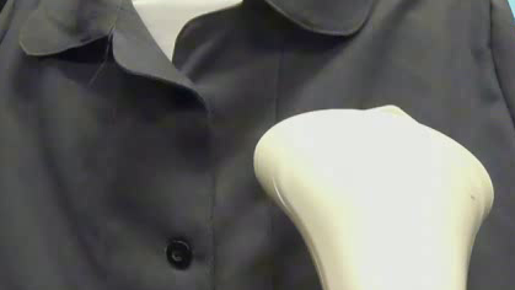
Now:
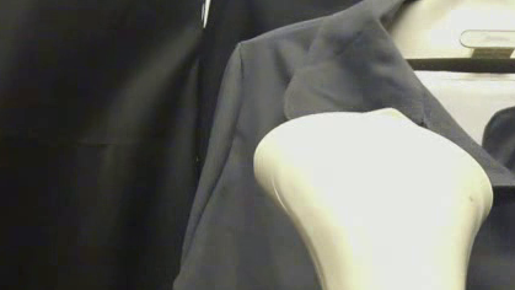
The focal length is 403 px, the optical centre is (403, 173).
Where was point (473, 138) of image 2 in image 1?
[163, 50]
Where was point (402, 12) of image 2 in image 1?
out of view
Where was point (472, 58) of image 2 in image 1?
out of view
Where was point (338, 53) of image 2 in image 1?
out of view
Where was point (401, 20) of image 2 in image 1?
out of view
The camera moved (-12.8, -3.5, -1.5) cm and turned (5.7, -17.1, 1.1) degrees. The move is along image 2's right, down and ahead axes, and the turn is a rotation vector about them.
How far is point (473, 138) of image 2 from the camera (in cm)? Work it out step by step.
Match in image 1: (163, 50)
Lens distortion: too large to triangulate
Depth by eye ~ 26.4 cm
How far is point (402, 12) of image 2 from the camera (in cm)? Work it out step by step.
Match in image 1: out of view, so can't triangulate
Depth by eye ~ 31.5 cm
